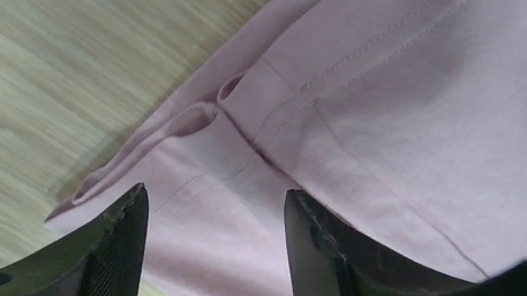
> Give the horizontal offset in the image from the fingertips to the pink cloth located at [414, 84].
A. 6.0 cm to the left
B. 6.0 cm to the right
B. 6.0 cm to the right
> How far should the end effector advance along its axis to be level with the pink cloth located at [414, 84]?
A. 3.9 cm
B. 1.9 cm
B. 1.9 cm
